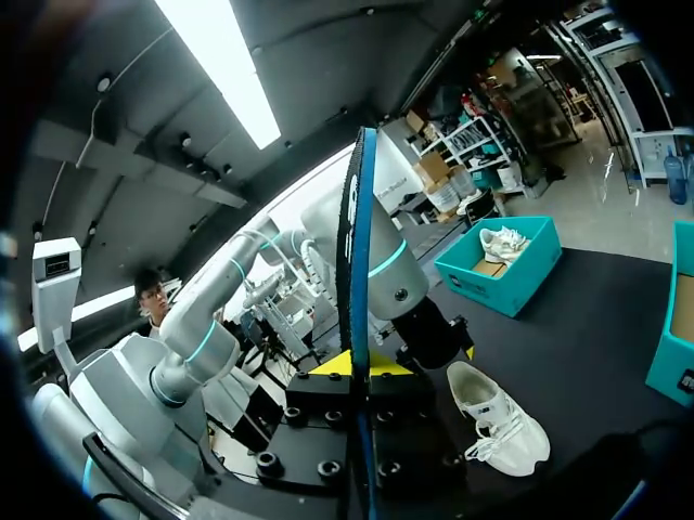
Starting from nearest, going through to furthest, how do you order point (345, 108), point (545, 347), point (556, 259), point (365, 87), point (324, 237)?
point (324, 237) → point (545, 347) → point (556, 259) → point (365, 87) → point (345, 108)

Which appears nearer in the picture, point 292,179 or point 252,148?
point 252,148

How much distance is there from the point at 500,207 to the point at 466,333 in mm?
2845

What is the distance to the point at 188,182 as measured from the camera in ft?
7.171

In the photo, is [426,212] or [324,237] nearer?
[324,237]

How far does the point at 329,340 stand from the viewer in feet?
4.339

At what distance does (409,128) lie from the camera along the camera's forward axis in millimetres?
4643

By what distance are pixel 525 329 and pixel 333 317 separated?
1252 mm

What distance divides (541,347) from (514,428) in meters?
0.233

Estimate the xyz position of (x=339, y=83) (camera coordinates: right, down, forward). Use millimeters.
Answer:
(-401, -3331, 3151)

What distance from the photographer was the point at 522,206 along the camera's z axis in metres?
2.593

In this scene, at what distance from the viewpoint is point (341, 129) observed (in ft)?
14.694

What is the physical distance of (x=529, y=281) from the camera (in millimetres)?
501

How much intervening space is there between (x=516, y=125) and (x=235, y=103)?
3.471 m

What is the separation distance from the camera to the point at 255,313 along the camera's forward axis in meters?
2.066

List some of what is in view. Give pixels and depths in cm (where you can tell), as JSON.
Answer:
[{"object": "insole", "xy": [356, 271]}, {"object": "shoe", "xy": [499, 417], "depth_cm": 26.2}]

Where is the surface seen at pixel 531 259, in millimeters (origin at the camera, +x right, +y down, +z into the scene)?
(457, -20, 490)

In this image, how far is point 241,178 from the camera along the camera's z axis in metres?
4.030
